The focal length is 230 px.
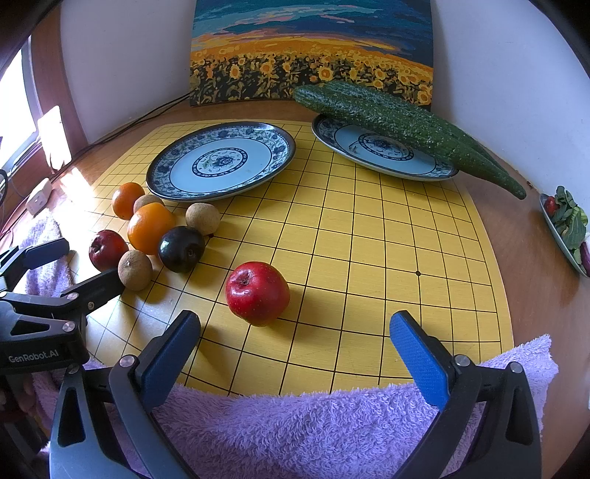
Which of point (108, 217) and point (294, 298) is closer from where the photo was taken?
point (294, 298)

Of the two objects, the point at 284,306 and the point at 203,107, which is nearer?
the point at 284,306

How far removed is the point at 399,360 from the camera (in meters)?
0.097

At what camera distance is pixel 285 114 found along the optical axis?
30.0 cm

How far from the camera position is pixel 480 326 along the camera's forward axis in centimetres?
10.3

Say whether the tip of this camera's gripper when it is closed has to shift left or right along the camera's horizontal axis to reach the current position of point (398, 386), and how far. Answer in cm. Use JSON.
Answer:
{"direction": "right", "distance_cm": 4.9}

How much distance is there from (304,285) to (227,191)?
0.086 metres

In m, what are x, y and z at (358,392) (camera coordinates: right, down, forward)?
(0.030, 0.067, 0.087)

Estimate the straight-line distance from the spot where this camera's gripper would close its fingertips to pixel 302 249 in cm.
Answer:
3.8

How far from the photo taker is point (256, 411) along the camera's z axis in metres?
0.081

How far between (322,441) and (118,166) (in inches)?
13.68

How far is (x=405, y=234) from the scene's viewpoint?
0.491 feet

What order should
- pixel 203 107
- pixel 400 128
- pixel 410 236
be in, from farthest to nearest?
1. pixel 203 107
2. pixel 400 128
3. pixel 410 236

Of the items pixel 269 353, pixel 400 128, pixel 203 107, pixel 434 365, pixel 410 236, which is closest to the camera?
pixel 434 365

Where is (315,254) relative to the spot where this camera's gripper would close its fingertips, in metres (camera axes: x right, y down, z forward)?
(0.011, -0.033, 0.010)

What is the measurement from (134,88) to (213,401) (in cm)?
60.2

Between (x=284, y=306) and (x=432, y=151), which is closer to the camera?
(x=284, y=306)

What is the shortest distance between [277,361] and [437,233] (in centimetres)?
14.4

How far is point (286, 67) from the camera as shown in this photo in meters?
0.314

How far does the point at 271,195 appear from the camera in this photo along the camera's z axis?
0.568ft

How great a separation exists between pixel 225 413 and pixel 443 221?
200 mm

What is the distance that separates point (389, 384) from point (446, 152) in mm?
200

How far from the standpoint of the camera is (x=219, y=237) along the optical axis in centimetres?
14.7

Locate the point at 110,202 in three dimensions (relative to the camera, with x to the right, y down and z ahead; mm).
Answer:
(-195, -49, 177)

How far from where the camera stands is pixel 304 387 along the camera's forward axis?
3.60 inches

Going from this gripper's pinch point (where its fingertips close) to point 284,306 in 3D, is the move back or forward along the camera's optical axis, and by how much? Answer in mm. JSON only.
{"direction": "back", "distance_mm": 25}

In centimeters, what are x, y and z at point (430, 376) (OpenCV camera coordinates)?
(4.8, 4.6, 6.1)
